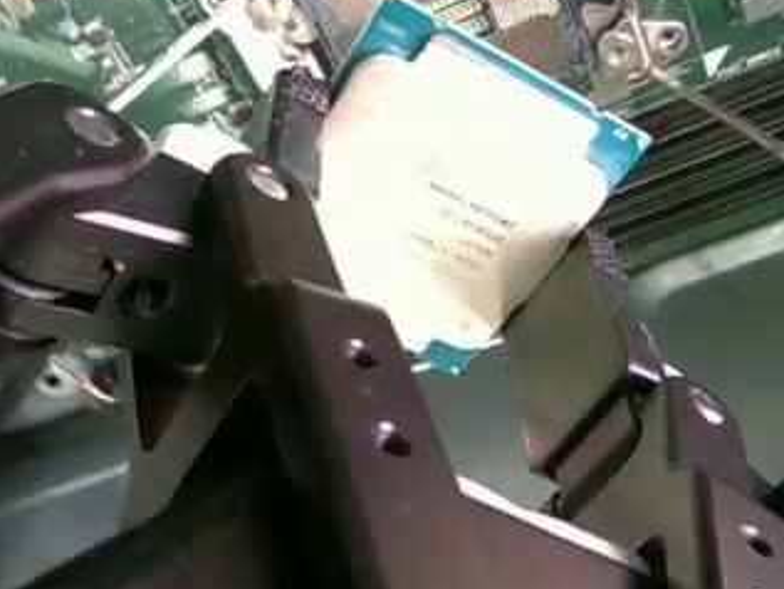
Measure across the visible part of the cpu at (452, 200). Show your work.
True size ≈ 4.2 cm
Endpoints: (324, 123), (555, 262)
Size in pixels = √((555 − 324)² + (262 − 123)²) = 270 px
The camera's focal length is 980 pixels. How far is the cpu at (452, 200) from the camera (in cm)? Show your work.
Depth = focal length × true size / size in pixels = 980 × 4.2 / 270 = 15.2 cm
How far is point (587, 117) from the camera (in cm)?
14.3
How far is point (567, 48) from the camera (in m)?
0.23
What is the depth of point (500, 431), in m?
0.26
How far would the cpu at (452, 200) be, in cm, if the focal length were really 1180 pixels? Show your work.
Depth = focal length × true size / size in pixels = 1180 × 4.2 / 270 = 18.4 cm
